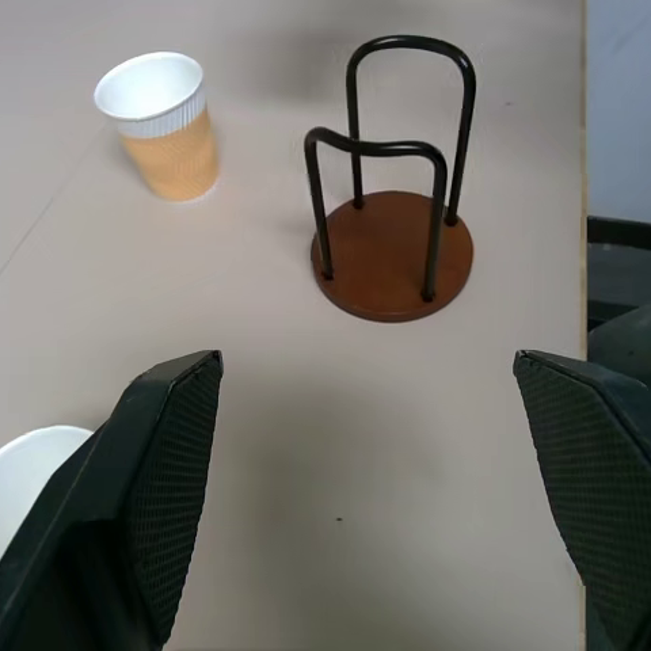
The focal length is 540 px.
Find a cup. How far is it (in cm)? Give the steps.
Pixel: (152, 95)
Edge pixels: (131, 60), (212, 185)
Span in pixels = sqrt((212 - 131)^2 + (185 - 60)^2) = 149 px
Real span ≈ 9.9 cm
Distance from the camera = focal length * real span / span in pixels = 540 * 9.9 / 149 = 35.9 cm
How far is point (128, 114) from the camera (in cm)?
36.8
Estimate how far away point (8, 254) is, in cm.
38.3
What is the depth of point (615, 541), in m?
0.07
